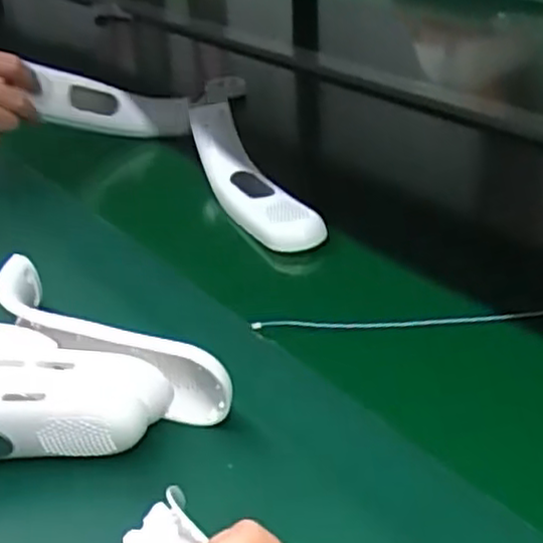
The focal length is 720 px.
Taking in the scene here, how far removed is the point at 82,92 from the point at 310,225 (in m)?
0.32

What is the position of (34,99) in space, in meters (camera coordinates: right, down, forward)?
(-0.223, -0.162, 0.678)

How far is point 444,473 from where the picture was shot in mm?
378

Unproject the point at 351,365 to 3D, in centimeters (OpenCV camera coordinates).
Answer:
(5.1, 6.0, 46.0)

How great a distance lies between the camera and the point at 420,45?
2.01 metres

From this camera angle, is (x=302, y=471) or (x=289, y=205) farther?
(x=289, y=205)

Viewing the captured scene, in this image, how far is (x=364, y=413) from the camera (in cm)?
41.7

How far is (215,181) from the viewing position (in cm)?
65.6

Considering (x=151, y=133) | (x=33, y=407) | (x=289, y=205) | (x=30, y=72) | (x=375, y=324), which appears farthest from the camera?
(x=151, y=133)

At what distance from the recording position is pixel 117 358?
1.264 feet

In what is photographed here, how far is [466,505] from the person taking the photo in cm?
35.8

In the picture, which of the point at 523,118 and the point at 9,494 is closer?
the point at 9,494

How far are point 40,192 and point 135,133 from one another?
13.8cm

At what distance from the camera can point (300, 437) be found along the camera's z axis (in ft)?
1.32

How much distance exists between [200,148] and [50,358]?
316 mm

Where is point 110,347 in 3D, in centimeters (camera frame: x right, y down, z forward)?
(-8.8, 4.1, 39.0)

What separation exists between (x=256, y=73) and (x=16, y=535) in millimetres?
922

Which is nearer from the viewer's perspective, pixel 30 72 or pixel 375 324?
pixel 375 324

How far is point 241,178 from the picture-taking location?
2.135 ft

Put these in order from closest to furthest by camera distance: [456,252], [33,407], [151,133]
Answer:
[33,407] < [151,133] < [456,252]

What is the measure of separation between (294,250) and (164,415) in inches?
7.81

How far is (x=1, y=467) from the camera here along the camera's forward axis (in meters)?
0.38

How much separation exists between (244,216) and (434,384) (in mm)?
244
